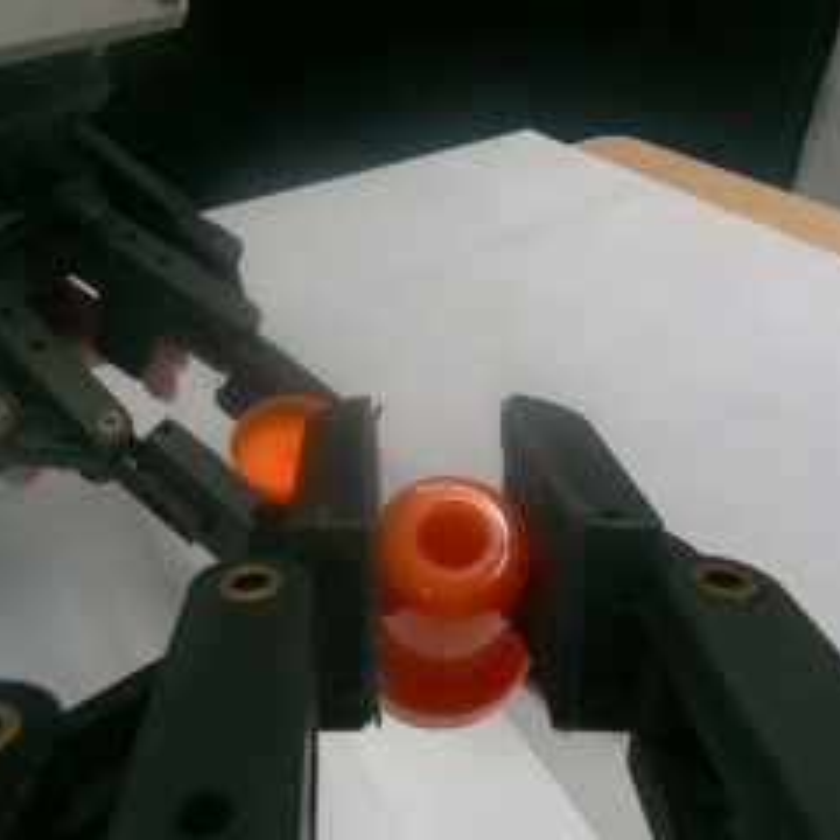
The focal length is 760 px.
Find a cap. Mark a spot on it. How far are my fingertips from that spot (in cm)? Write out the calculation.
Where the fingertips would meet: pixel (432, 477), depth: about 11.2 cm
Cap: pixel (267, 439), depth: about 16.8 cm
Ahead = object depth - fingertip depth = 16.8 - 11.2 = 5.6 cm
Right of the fingertips: about -3.2 cm
Down from the fingertips: about -0.4 cm
Total distance = sqrt(ahead^2 + right^2 + down^2) = sqrt(5.6^2 + (-3.2)^2 + (-0.4)^2) = 6.5 cm
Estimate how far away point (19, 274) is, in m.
0.175
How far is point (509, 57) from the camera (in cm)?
90.1
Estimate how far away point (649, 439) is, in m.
0.303
